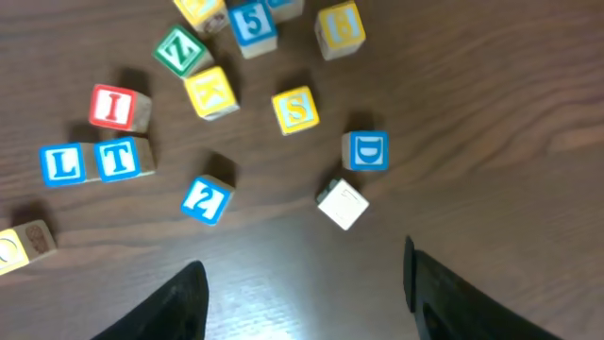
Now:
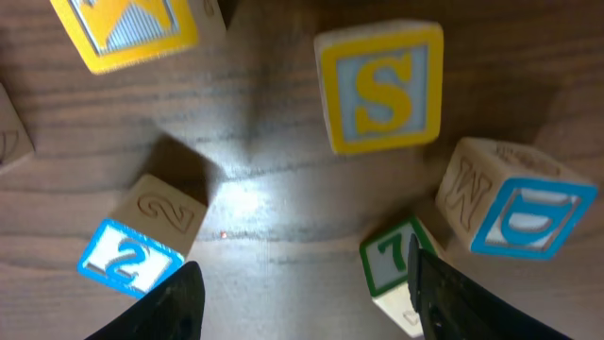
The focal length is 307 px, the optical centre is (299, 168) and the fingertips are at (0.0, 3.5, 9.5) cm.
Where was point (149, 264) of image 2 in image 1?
[213, 201]
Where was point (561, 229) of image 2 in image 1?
[383, 153]
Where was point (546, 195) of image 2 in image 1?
[370, 139]
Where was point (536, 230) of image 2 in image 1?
[374, 155]
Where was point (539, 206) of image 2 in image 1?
[370, 144]
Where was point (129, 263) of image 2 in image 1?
[204, 202]
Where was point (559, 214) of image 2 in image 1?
[379, 146]
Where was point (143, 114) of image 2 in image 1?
[206, 145]
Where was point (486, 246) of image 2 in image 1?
[357, 166]
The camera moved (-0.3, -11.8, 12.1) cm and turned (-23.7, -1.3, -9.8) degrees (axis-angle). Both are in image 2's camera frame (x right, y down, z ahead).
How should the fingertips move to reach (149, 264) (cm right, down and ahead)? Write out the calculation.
Match in image 1: (213, 201)
Lens distortion: small
Corrected for the turn = (213, 201) rotated by (23.7, 1.3, 9.8) degrees = (223, 56)
Shift in y = 56 - 264 = -208 px
Pixels from centre = 56 - 168 = -112 px
Depth = (focal length * move down - pixels from centre * move ahead) / shift = (307 * (-11.8) - (-112) * 12.1) / (-208) = (-3622.6 - (-1355.2)) / (-208) = -2267.4 / (-208) = 10.9 cm
Right of the camera = (x - centre x) * depth / focal length = (149 - 299) * 10.9 / 307 = -5.3 cm
Down from the camera = (y - centre y) * depth / focal length = (264 - 168) * 10.9 / 307 = 3.4 cm
From the fingertips = (right, down, depth) - fingertips = (-5.3, 3.4, 10.9) - (0.0, 3.5, 9.5) = (-5.3, -0.1, 1.4) cm
Would closing now pinch that exact spot? no
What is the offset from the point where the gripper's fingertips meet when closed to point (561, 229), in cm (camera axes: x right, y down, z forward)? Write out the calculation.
Match in image 1: (383, 153)
Lens distortion: small
Corrected for the turn = (383, 153) rotated by (23.7, 1.3, 9.8) degrees = (413, 33)
Shift in y = 33 - 229 = -196 px
Pixels from centre = 33 - 168 = -135 px
Depth = (focal length * move down - pixels from centre * move ahead) / shift = (307 * (-11.8) - (-135) * 12.1) / (-196) = (-3622.6 - (-1633.5)) / (-196) = -1989.1 / (-196) = 10.1 cm
Right of the camera = (x - centre x) * depth / focal length = (561 - 299) * 10.1 / 307 = 8.6 cm
Down from the camera = (y - centre y) * depth / focal length = (229 - 168) * 10.1 / 307 = 2.0 cm
From the fingertips = (right, down, depth) - fingertips = (8.6, 2.0, 10.1) - (0.0, 3.5, 9.5) = (8.6, -1.5, 0.6) cm
Would closing now pinch that exact spot? no
